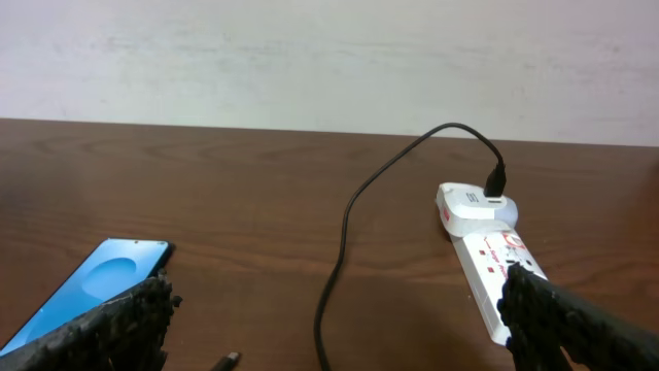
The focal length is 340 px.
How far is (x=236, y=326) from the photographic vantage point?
0.893 ft

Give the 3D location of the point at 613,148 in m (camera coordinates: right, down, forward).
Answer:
(0.505, -0.062, 0.582)

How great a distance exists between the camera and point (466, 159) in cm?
53.7

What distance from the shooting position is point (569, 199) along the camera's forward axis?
17.50 inches

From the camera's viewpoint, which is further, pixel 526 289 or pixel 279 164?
pixel 279 164

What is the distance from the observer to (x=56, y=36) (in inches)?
22.09

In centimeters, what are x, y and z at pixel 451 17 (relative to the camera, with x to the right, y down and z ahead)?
(19.6, -26.2, 51.9)

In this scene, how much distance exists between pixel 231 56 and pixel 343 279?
0.431 metres

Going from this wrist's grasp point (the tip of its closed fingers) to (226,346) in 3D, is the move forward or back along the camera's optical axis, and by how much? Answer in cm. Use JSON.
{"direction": "forward", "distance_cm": 16.2}

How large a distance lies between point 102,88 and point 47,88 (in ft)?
0.344

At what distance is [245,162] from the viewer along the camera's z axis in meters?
0.514

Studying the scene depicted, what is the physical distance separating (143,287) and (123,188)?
423 millimetres

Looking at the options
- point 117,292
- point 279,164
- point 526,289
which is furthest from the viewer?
point 279,164

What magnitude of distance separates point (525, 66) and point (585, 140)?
0.198 meters

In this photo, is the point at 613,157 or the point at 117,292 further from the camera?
the point at 613,157

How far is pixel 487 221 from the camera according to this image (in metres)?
0.330

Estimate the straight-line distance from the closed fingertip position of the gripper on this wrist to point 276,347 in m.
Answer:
0.190

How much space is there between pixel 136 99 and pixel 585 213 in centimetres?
72.9

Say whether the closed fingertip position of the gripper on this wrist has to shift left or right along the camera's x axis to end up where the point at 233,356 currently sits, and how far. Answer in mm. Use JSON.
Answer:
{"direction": "left", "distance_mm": 70}

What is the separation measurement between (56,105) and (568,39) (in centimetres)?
90.9

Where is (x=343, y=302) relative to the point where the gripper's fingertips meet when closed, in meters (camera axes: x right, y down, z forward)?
(0.015, 0.069, 0.200)

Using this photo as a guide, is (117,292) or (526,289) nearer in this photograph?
(526,289)

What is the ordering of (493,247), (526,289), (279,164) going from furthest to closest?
1. (279,164)
2. (493,247)
3. (526,289)

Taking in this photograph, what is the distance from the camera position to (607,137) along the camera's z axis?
1.995 ft

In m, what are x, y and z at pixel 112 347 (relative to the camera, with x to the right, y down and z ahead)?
(-0.046, 0.035, 0.071)

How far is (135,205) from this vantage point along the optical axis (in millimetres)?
411

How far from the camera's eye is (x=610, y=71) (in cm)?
55.1
